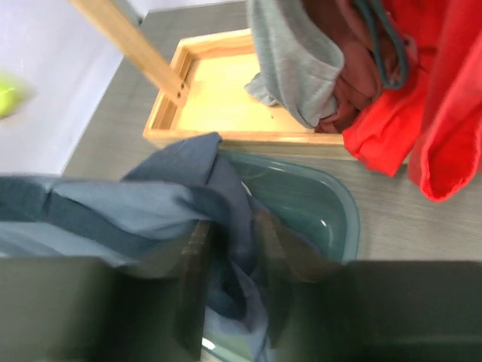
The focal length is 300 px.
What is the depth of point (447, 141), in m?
0.20
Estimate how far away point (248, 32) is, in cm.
55.8
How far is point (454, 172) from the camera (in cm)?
21.4
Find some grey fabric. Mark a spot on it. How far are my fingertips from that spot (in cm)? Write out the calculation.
Where the fingertips would meet: at (236, 216), depth: about 14.9 cm
Grey fabric: at (302, 62), depth: about 27.0 cm
Forward = object depth - fingertip depth = 27.0 - 14.9 = 12.1 cm
Right of the fingertips: about 5.8 cm
Down from the fingertips: about -12.7 cm
Straight-line distance = sqrt(forward^2 + right^2 + down^2) = sqrt(12.1^2 + 5.8^2 + (-12.7)^2) = 18.5 cm
